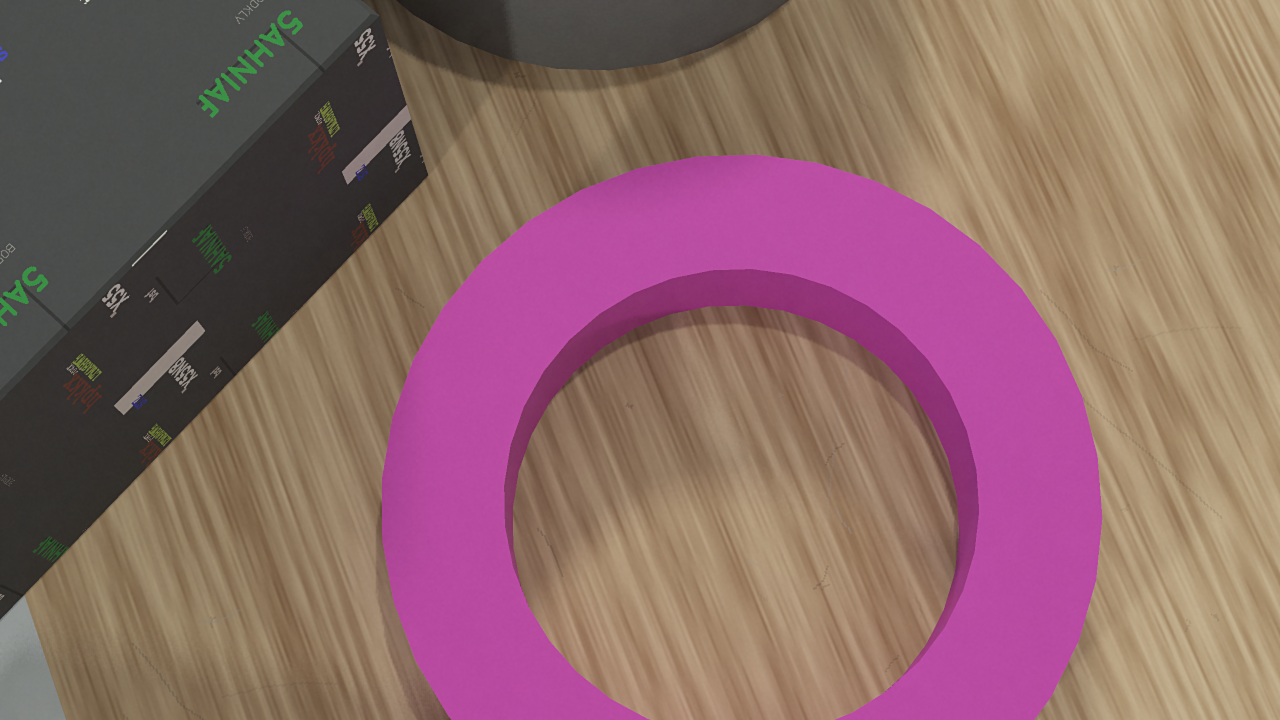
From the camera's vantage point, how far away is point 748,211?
377 mm

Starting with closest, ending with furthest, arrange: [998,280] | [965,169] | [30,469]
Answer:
[30,469] → [998,280] → [965,169]

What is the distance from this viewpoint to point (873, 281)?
0.374 meters

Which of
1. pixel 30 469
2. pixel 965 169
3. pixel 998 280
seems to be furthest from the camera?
pixel 965 169

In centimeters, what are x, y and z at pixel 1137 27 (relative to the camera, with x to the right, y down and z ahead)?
(8.9, -5.9, 40.9)

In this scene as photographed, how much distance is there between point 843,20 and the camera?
41.0 centimetres

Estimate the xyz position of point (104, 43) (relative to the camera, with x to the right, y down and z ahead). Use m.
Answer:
(-0.077, -0.045, 0.327)

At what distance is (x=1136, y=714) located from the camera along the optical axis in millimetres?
382

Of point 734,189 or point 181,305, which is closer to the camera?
point 181,305

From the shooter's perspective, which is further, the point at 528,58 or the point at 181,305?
the point at 528,58

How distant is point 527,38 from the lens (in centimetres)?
39.6

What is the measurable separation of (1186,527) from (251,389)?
0.162 meters

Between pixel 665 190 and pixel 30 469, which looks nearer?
pixel 30 469

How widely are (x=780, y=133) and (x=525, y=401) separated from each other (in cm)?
7.3

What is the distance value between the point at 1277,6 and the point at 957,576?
12.1cm

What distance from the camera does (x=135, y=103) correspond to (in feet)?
1.067

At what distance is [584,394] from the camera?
0.394 meters

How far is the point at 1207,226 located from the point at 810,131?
0.071m

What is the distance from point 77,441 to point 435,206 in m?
0.081

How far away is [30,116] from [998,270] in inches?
6.09

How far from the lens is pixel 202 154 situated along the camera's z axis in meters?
0.324

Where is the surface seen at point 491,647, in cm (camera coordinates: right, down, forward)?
(-2.3, 4.5, 36.1)

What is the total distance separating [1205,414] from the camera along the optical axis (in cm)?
39.3
